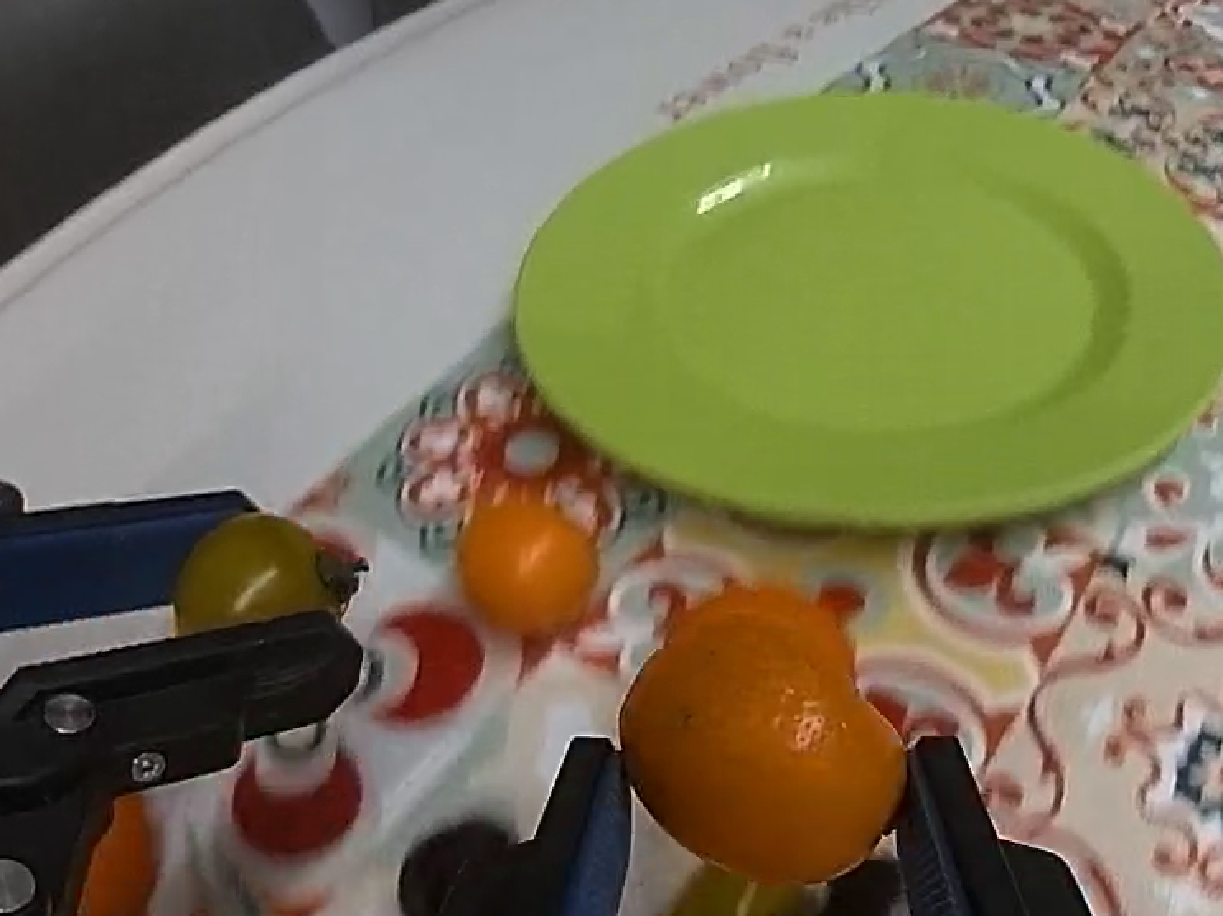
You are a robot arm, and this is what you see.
Against the green plate at column 899, row 313, is the orange at column 762, row 758 nearer to or farther from the camera? Reply closer or farther. Closer
For moving the orange at column 762, row 758 to the green plate at column 899, row 313, state the direction in the image: up or down. Up
Assess: is the orange at column 762, row 758 too wide for a finger spread of 0.053 m? True or false? False
Picture the camera frozen in place: which way must the green plate at column 899, row 313 move to reach the horizontal centre of the image? Left
